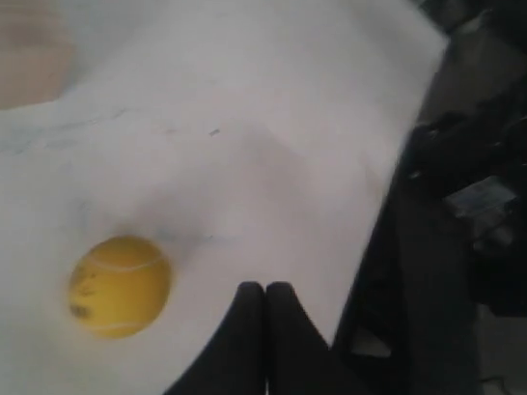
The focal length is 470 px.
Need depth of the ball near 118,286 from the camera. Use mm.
Approx. 267 millimeters.

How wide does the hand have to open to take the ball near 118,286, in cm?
Approx. 6.2 centimeters.

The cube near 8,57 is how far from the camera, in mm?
Approx. 289 millimeters.

